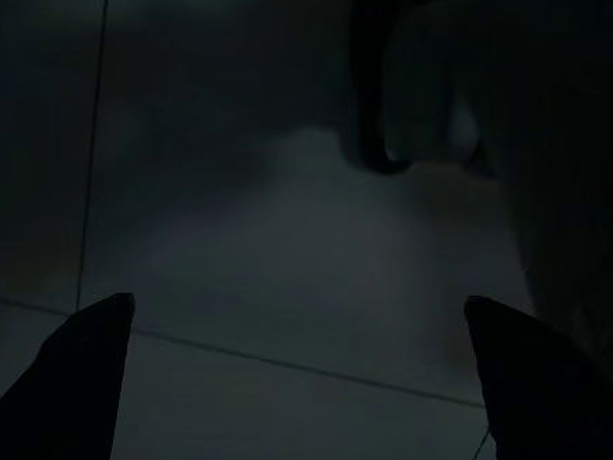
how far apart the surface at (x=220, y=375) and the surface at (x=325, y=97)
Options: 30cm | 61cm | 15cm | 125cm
30cm
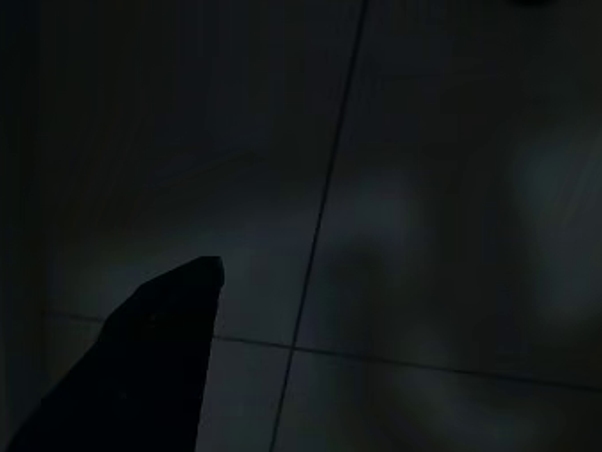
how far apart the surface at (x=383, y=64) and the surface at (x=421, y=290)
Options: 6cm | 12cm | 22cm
22cm
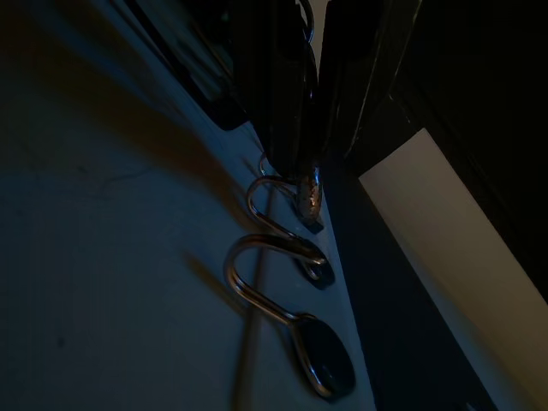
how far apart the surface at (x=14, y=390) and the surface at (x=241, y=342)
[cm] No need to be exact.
4cm
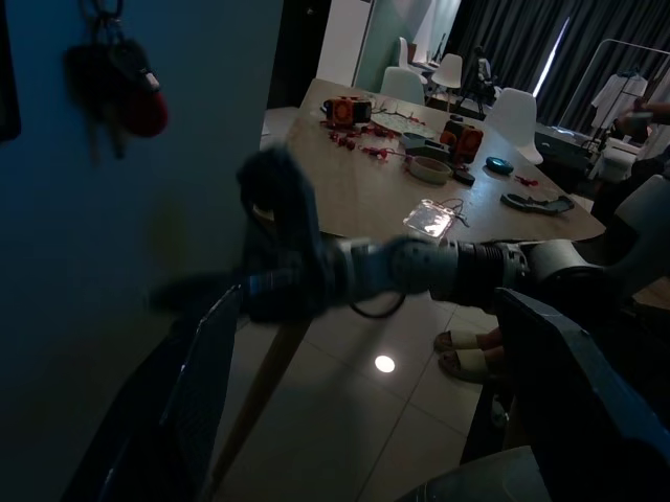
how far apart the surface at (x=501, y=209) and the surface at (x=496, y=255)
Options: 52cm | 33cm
52cm
